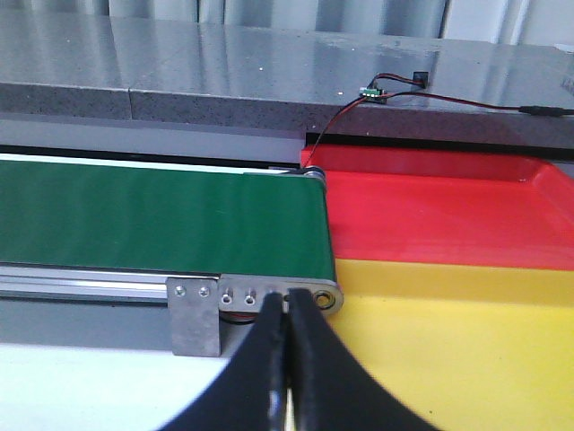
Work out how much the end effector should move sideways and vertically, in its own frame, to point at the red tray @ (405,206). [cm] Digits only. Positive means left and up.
(-13.7, -11.1)

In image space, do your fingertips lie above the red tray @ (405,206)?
no

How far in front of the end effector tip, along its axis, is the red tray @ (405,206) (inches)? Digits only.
15.3

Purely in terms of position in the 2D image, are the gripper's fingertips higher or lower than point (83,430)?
higher

